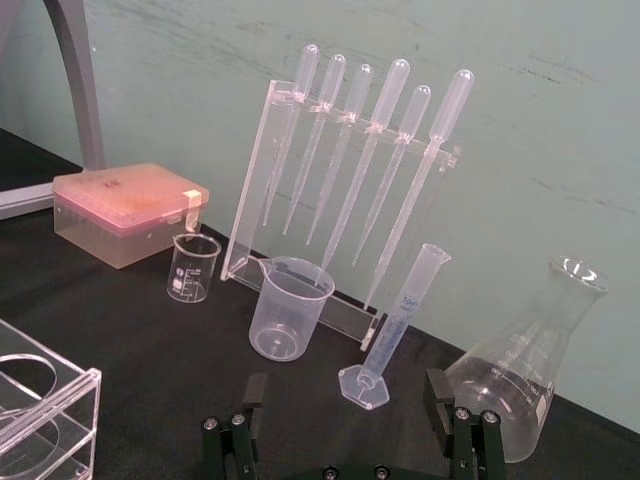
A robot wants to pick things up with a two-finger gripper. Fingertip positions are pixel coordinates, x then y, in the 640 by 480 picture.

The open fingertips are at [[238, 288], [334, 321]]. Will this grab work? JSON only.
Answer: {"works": true}

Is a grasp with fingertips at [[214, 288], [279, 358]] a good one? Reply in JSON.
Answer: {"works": false, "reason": "slips"}

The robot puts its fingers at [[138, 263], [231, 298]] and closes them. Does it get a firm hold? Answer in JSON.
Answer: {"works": true}

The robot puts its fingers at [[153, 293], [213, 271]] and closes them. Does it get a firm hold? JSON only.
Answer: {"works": false, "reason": "blocked"}

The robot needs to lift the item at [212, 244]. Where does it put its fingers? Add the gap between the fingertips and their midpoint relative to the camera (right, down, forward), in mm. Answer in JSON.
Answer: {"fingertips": [[141, 271], [236, 288]], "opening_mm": 79, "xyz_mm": [-113, 29, 332]}

